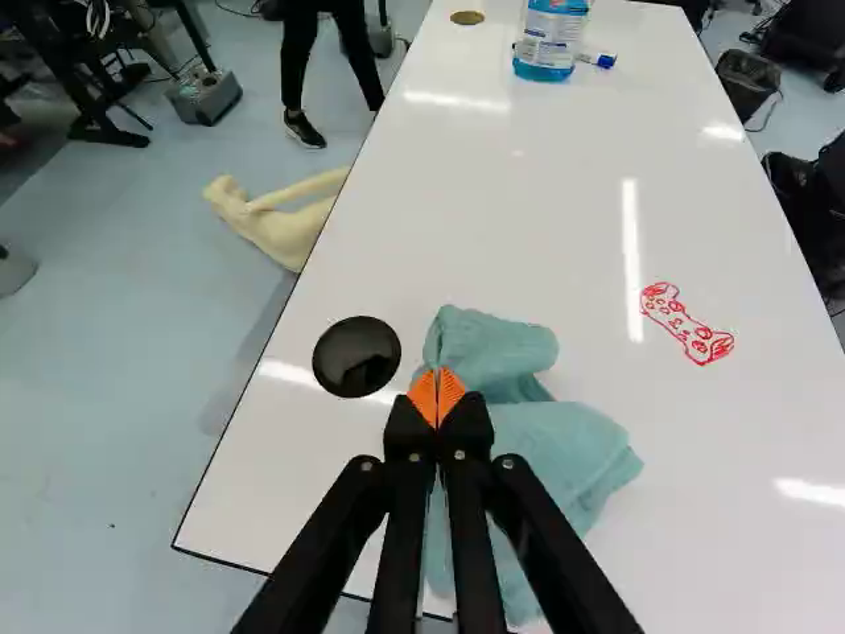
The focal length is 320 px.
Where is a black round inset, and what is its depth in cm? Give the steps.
Location: (359, 350)
Edge pixels: (313, 356), (399, 356)
Span in the image = 399 - 313 = 86 px
Actual span ≈ 8.7 cm
Distance from the camera = focal length × actual span / span in the image = 320 × 8.7 / 86 = 32.4 cm
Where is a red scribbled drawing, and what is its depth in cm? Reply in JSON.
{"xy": [705, 344], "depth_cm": 32.0}
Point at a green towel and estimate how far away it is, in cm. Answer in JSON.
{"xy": [532, 422], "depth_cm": 19.2}
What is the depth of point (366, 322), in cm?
33.6
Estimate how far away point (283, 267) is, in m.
1.305
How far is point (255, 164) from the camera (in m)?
1.633
